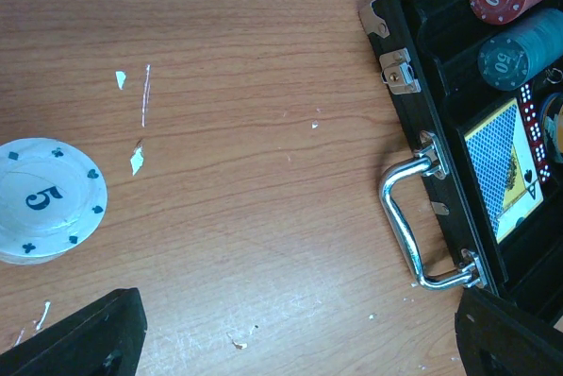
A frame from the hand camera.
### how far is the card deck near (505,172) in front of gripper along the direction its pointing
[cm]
Something like 17.4 centimeters.

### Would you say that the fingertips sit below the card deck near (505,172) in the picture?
Yes.

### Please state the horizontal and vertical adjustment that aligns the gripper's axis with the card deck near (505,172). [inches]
Move 5.9 inches to the right and 1.5 inches down.

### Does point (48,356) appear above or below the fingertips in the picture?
Point (48,356) appears below the fingertips in the picture.

